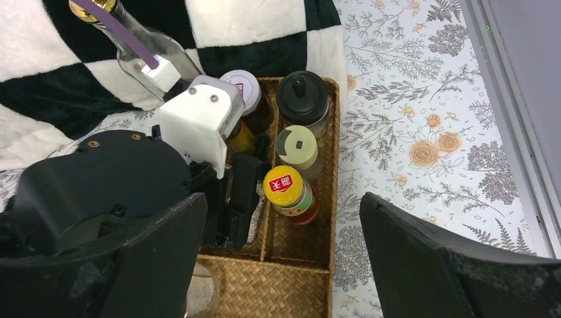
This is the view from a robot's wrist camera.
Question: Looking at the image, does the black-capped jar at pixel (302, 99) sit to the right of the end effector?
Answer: Yes

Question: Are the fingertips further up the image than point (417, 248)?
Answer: Yes

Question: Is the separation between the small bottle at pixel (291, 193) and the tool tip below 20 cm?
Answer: Yes

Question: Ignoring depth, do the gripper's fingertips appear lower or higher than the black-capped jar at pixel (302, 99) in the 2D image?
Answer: Lower

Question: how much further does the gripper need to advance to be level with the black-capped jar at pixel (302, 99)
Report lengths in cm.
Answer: 19.2

